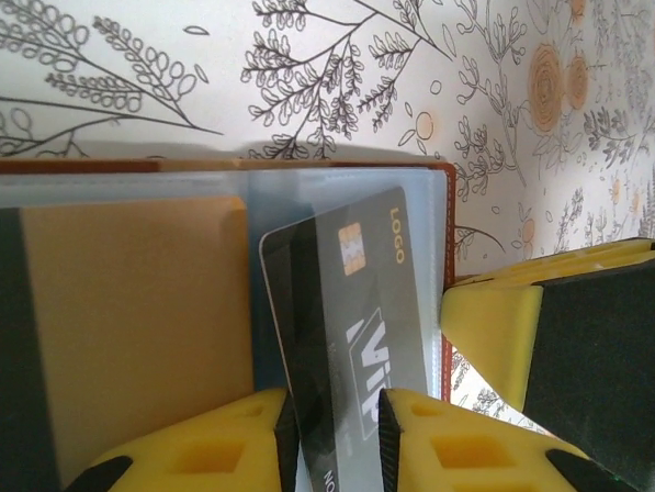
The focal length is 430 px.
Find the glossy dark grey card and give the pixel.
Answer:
(360,305)

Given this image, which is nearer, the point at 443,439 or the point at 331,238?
the point at 443,439

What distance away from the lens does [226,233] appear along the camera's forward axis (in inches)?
3.16

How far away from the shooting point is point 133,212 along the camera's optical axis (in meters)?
0.068

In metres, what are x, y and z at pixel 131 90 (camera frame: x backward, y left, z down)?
(-0.078, 0.036, -0.028)

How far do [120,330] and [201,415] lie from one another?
21 millimetres

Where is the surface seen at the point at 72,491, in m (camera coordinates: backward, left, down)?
(-0.055, 0.033, 0.032)

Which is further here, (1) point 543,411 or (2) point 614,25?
(2) point 614,25

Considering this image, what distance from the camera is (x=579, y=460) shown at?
0.060 m

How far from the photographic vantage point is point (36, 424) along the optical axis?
0.061 metres

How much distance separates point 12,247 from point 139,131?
3.2 centimetres

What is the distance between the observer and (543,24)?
188mm

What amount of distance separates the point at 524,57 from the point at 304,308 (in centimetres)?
15.7

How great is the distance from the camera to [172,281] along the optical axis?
0.074 meters

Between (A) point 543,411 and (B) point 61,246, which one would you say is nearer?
(B) point 61,246

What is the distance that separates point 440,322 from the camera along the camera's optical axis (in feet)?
0.470

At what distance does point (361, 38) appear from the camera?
0.377 feet

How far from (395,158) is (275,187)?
50 millimetres
